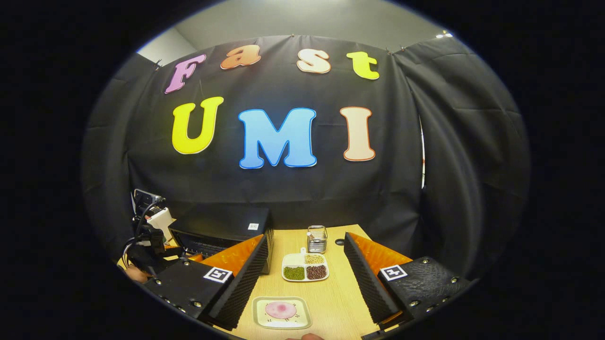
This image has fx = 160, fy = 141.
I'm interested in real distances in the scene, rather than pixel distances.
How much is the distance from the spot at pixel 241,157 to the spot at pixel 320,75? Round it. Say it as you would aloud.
Sixty-one centimetres

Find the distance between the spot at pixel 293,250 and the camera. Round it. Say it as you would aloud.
Fifty-four centimetres

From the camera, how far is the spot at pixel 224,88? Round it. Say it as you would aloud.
Fifty-seven centimetres

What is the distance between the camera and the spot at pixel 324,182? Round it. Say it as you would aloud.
Seventy centimetres

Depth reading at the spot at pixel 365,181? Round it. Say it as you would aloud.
Seventy-two centimetres

